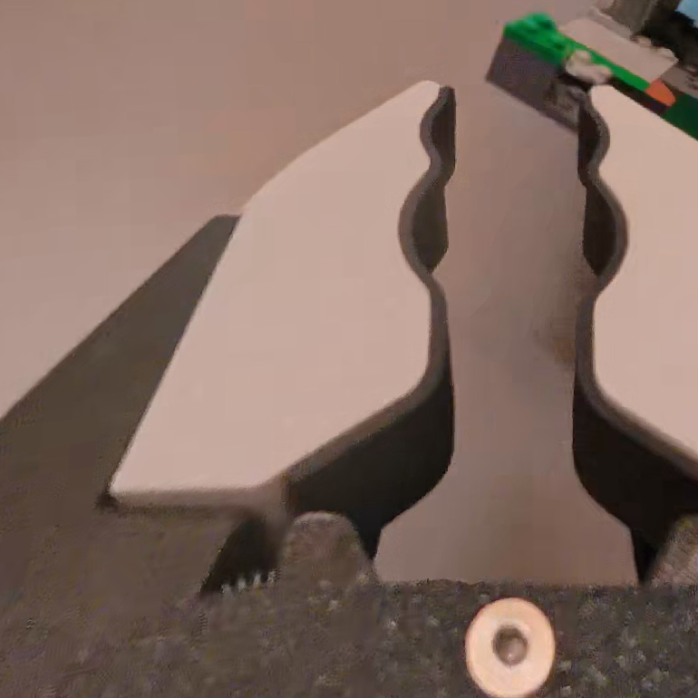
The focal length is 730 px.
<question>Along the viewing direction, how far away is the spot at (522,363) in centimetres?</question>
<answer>22.6 cm</answer>
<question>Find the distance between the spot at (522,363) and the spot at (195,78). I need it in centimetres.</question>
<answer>15.3 cm</answer>
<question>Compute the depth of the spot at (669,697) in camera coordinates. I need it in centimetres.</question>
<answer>5.2 cm</answer>
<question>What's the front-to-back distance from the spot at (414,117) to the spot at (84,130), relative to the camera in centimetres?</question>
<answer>14.2 cm</answer>
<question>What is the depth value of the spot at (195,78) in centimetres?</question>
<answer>26.4 cm</answer>
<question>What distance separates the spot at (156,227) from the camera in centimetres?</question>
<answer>23.8 cm</answer>
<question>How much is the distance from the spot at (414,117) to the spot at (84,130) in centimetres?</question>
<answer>17.4 cm</answer>
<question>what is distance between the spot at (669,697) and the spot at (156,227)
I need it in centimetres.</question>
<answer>21.1 cm</answer>
